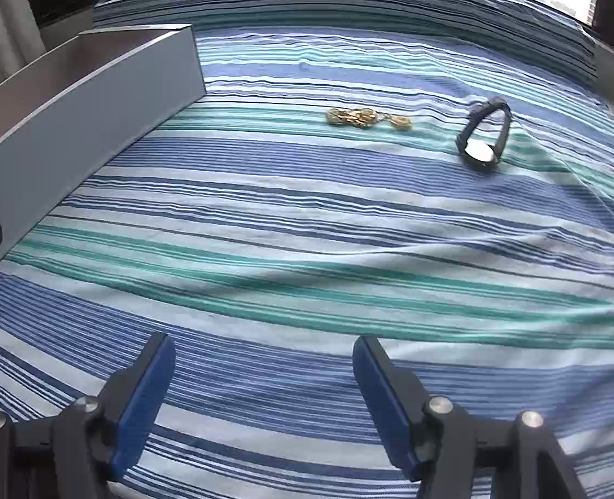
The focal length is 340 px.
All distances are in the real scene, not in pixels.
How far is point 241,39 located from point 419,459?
0.65m

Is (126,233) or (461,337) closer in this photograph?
(461,337)

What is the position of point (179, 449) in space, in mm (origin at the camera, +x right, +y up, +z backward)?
(-69, -115, -157)

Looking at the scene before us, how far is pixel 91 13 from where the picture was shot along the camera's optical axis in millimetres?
573

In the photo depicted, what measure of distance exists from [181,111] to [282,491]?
397 millimetres

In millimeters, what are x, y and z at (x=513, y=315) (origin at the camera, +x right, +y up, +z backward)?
(149, -46, -205)

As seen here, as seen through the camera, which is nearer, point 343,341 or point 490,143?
point 343,341

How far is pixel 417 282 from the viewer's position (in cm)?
22.4

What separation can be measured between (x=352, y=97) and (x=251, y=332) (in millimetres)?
303

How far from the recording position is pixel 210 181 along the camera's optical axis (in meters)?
0.29

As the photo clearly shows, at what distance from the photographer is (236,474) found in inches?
5.95

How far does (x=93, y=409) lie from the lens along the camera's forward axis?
0.215ft

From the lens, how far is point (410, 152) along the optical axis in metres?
0.31

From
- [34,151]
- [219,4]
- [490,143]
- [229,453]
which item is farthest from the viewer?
[219,4]

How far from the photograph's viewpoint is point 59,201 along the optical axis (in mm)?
277

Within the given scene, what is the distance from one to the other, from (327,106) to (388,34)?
1.075 feet

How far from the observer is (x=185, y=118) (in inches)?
14.03

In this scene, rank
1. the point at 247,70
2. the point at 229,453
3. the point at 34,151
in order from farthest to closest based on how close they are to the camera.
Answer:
the point at 247,70, the point at 34,151, the point at 229,453

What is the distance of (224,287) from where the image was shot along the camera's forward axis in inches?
8.76

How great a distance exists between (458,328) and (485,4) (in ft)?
2.14

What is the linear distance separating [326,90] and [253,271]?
0.890 feet

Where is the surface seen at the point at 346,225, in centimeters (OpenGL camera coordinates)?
(3.0, 1.8, -25.4)

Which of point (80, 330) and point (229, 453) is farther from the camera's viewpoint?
point (80, 330)
